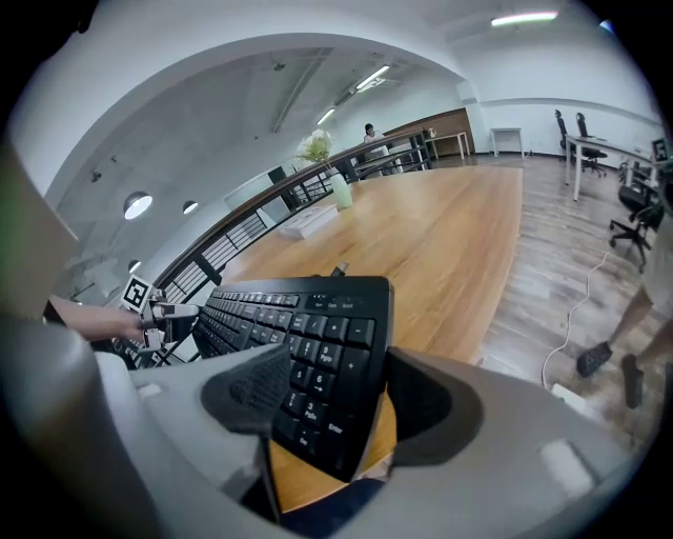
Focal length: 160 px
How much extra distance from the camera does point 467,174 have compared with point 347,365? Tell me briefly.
The distance from the camera to point 467,174 exceeds that to point 347,365 by 0.317 m.

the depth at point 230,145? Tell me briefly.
Point 230,145 appears at a camera distance of 3.787 m.

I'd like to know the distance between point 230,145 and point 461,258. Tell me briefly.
A straight line from point 230,145 to point 461,258 would be 6.508 m long.

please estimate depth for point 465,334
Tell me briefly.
The depth of point 465,334 is 0.122 m.

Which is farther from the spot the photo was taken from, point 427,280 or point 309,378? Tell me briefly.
Of point 427,280 and point 309,378, the camera is farther from point 427,280.

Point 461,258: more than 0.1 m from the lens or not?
Yes.

